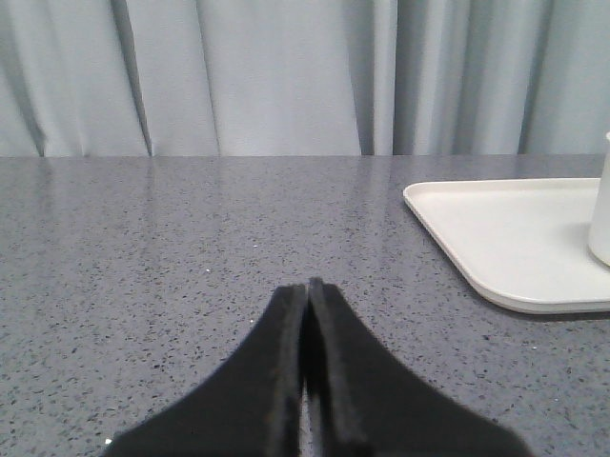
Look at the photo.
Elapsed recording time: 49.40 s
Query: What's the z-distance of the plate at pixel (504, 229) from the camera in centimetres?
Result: 38.8 cm
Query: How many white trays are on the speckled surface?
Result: One tray
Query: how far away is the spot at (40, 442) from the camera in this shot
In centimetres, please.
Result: 19.1 cm
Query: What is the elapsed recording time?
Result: 49.40 s
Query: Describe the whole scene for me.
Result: A grey speckled surface stretches back to a pale backdrop with vertical folds. An off-white tray with rounded corners lies on the right, with a white object on it partly cut off by the edge of the photo. A dark, blurry gripper part pokes up from the bottom.
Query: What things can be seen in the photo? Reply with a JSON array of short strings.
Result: ["speckled grey surface", "off-white tray", "white rounded object at the right edge", "pale pleated backdrop", "dark gripper part"]
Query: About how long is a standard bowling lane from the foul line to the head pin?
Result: It is 60 feet, or about 18.3 metres, long.
